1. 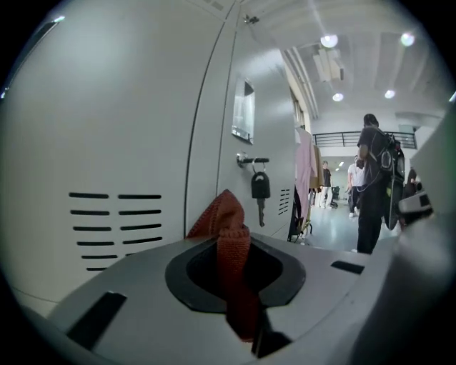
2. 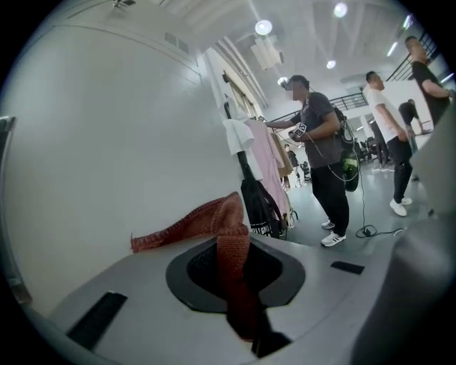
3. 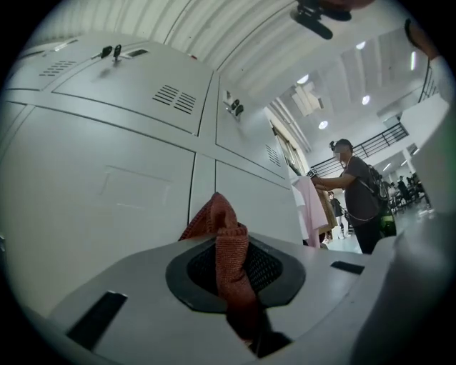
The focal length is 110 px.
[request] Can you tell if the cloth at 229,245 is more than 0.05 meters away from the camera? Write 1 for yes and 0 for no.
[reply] 1
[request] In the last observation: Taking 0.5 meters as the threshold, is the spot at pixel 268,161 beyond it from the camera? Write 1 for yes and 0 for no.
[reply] 0
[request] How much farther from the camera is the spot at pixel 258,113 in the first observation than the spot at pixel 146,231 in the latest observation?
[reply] 0.079 meters
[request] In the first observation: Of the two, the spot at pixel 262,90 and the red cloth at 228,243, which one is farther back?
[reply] The spot at pixel 262,90
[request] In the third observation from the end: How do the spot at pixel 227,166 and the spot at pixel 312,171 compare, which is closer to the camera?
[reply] The spot at pixel 227,166
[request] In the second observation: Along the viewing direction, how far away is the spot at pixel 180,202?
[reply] Roughly 0.086 meters
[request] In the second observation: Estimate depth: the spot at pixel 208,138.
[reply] Roughly 0.136 meters
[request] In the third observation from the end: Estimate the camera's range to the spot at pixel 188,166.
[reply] Roughly 0.090 meters
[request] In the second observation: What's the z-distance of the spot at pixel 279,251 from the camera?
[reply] Roughly 0.066 meters
